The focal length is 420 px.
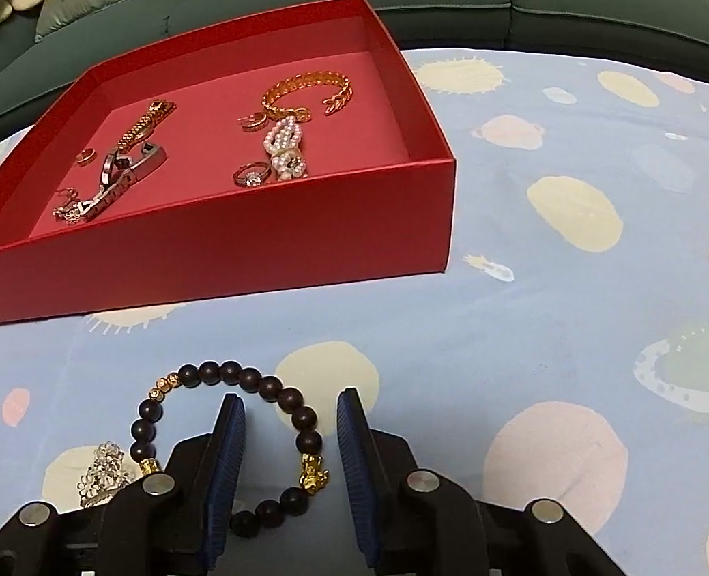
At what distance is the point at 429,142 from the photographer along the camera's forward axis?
14.4 cm

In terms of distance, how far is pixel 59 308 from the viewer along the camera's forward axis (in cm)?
15.6

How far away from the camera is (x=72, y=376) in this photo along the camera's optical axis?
142 millimetres

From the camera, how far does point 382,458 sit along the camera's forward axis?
0.290 feet

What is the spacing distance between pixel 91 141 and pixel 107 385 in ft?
0.770

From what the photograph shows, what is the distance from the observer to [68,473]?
115 millimetres

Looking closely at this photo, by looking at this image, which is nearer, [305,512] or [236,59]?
[305,512]

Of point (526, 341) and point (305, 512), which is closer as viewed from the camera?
point (305, 512)

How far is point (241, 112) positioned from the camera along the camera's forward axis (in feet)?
0.844

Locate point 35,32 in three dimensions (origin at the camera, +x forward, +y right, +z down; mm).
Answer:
(914, -1033, -895)

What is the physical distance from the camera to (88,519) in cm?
6.1

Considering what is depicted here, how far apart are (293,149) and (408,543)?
179mm

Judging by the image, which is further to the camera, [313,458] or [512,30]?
[512,30]

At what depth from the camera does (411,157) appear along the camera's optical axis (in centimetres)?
19.5

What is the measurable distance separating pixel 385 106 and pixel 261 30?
132mm

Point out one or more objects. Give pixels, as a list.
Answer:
- dark bead bracelet [220, 375]

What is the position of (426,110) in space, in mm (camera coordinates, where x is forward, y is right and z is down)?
(139, 27, -62)

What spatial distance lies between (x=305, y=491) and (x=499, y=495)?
56 mm
